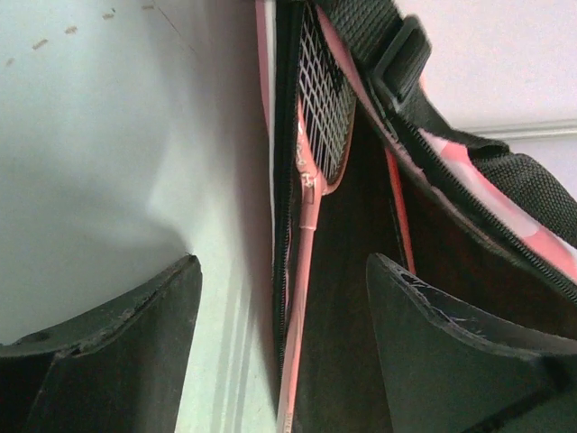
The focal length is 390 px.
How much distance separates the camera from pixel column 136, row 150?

The depth is 12.9 cm.

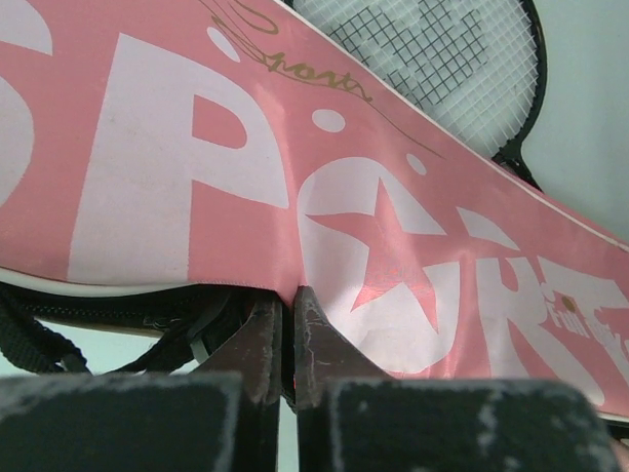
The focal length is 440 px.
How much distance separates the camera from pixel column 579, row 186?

The depth is 38.0 cm.

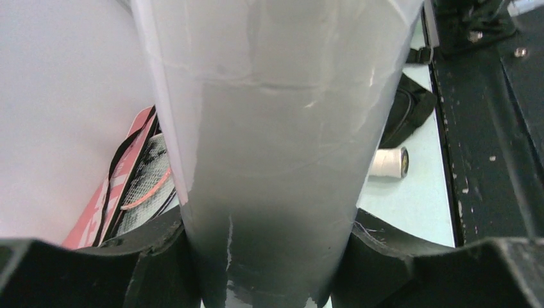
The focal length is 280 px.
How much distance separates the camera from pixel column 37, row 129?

The depth is 60.3 cm.

